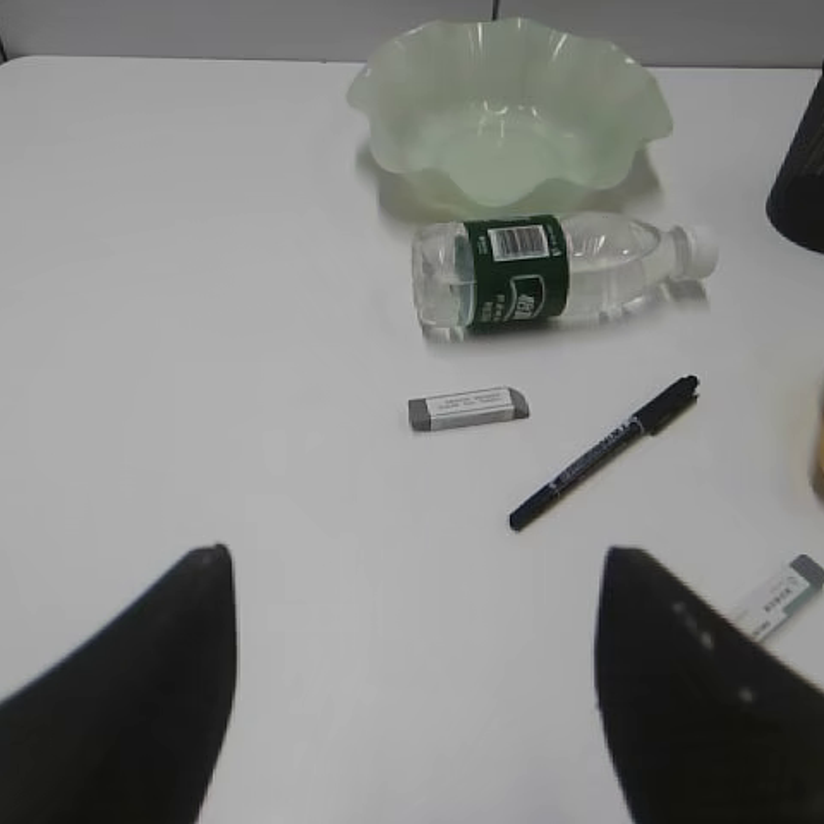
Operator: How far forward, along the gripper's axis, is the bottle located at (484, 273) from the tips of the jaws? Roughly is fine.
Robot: Looks like 35 centimetres.
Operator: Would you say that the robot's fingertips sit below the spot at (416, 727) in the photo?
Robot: No.
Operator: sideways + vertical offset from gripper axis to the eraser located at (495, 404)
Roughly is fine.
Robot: Aligning the claw with the eraser located at (495, 404) in the end effector's frame takes 5 centimetres to the right and 9 centimetres down.
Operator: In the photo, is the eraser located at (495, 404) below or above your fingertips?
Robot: The eraser located at (495, 404) appears above the fingertips in the photo.
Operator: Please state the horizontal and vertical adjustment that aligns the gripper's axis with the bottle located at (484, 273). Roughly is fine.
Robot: Move the gripper 4 centimetres to the right and 3 centimetres down.
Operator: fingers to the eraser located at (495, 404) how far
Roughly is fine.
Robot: 33 centimetres.
